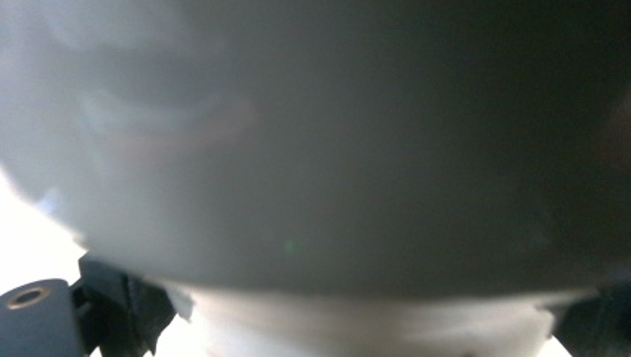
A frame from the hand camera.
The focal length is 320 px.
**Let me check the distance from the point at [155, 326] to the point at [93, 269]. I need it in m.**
0.018 metres

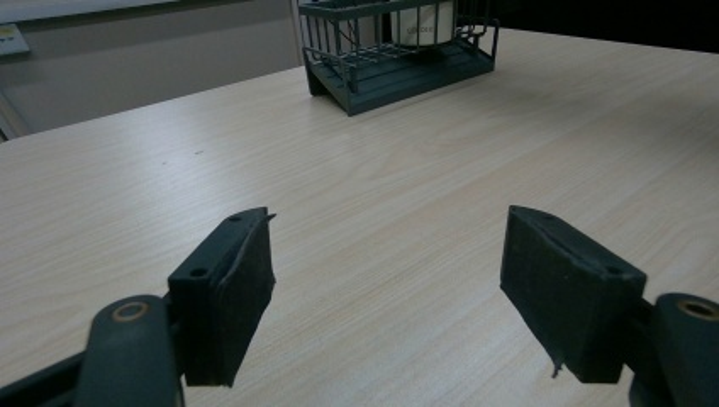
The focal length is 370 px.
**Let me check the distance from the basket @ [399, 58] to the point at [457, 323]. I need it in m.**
0.383 metres

